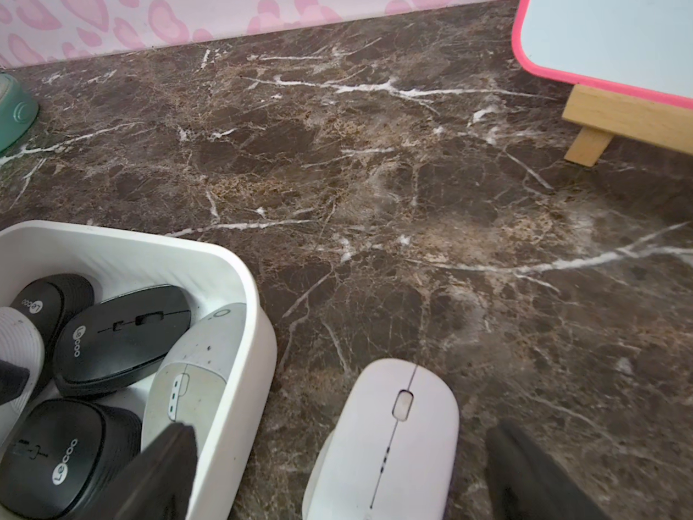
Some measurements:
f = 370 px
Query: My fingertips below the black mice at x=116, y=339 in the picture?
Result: Yes.
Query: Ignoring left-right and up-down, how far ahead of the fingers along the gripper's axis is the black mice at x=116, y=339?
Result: Still 124 mm.
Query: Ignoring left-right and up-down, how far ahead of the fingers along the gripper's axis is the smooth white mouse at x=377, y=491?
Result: Still 38 mm.
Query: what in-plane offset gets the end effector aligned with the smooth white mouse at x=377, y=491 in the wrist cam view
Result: 18 mm to the right and 83 mm down, then it's aligned.
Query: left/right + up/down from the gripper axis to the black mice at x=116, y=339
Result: The sideways and vertical offset from the gripper's axis to the black mice at x=116, y=339 is 145 mm to the left and 79 mm down.
